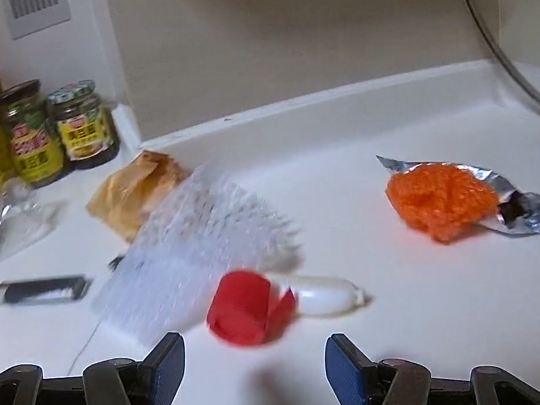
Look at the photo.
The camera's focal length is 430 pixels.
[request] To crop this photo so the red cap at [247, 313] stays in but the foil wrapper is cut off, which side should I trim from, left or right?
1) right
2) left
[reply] 1
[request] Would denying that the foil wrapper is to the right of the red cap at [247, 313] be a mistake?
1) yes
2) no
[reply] 1
